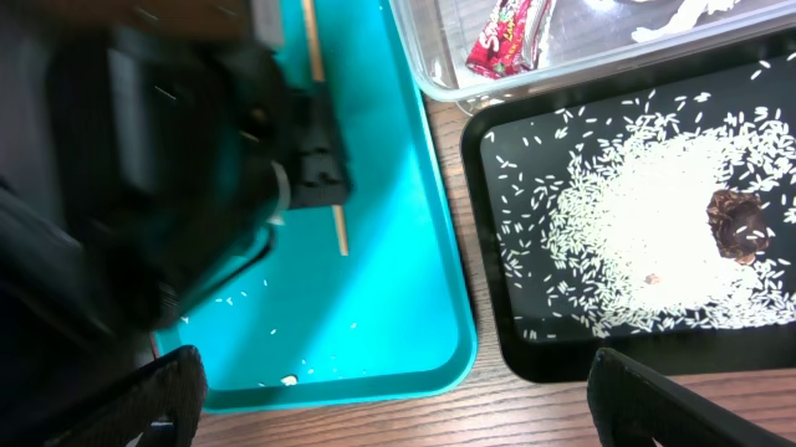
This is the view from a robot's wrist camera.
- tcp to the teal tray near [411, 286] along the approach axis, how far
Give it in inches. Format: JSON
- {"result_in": 7.8}
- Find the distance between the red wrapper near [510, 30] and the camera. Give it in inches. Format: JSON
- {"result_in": 10.2}
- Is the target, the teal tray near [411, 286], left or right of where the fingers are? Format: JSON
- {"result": "right"}
